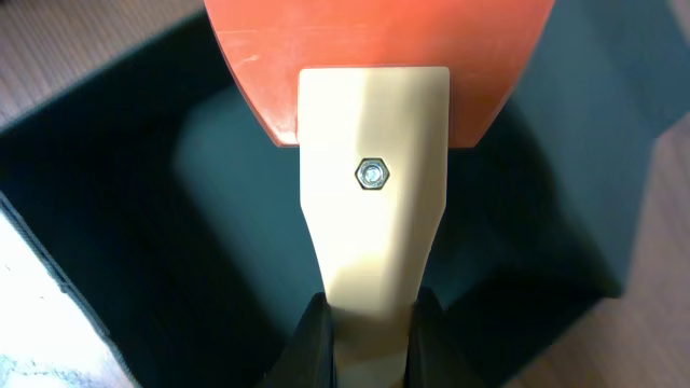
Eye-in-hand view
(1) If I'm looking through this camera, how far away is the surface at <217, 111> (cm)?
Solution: 20
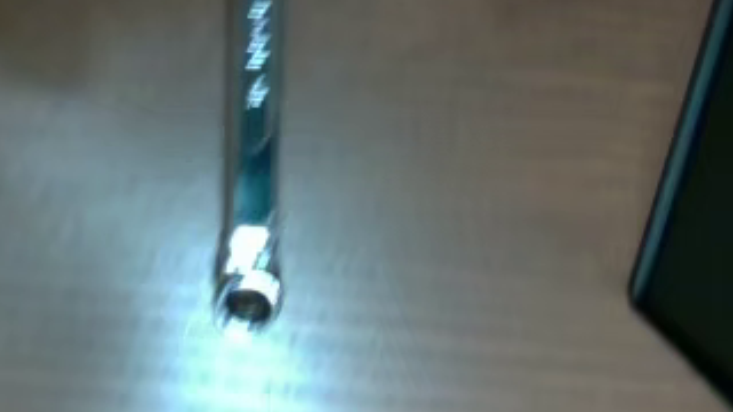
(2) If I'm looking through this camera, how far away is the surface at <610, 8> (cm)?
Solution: 17
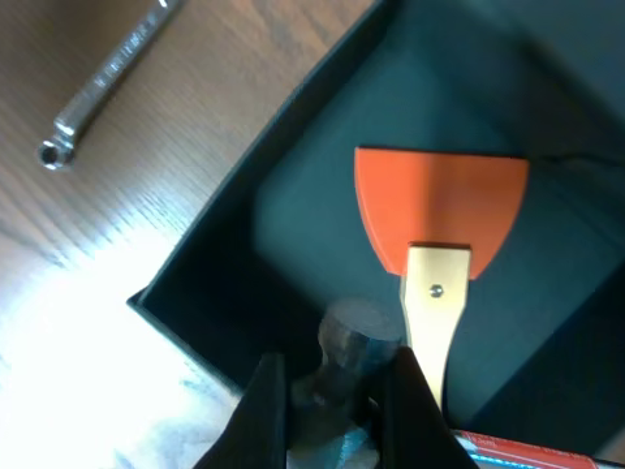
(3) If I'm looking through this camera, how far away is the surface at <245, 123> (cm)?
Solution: 25
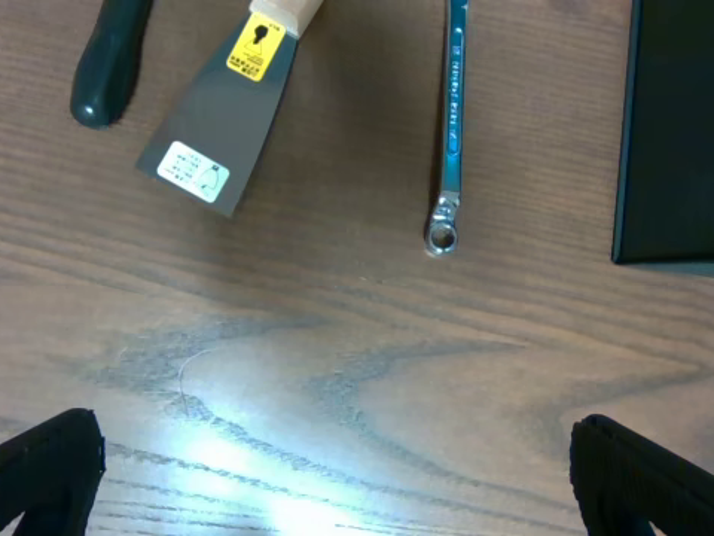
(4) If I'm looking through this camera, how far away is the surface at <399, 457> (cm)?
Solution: 24
